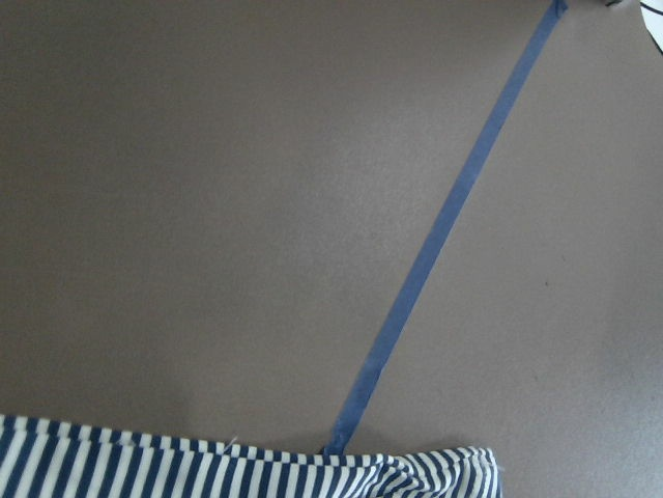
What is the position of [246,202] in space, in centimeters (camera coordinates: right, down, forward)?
(-3.4, -1.9, 18.9)

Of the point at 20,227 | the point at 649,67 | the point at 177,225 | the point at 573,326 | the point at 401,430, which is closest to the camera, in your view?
the point at 20,227

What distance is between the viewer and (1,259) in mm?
151

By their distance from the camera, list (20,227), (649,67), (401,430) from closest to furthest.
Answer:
(20,227), (401,430), (649,67)

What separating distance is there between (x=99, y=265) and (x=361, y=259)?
0.337 feet

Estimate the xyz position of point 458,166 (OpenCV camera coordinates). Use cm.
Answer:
(6.4, -4.3, 24.4)

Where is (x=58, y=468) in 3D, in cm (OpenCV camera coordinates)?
(-8.3, 6.6, 14.6)

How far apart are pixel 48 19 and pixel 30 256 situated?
0.082 m

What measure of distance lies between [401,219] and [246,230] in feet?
0.247

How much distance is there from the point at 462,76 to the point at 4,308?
0.227m

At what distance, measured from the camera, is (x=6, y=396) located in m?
0.146

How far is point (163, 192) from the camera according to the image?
0.577 feet

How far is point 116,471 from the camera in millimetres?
153

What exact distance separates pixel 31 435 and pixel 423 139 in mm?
197

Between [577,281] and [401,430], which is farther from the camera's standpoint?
[577,281]

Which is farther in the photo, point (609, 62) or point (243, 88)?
point (609, 62)

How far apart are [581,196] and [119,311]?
257 millimetres

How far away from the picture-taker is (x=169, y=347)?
0.170 m

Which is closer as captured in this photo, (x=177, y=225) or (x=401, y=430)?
(x=177, y=225)

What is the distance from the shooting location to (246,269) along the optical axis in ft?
0.609

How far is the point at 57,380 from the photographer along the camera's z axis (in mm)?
154

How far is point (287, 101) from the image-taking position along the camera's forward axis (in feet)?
0.669

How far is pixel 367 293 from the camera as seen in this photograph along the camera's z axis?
20.9 cm
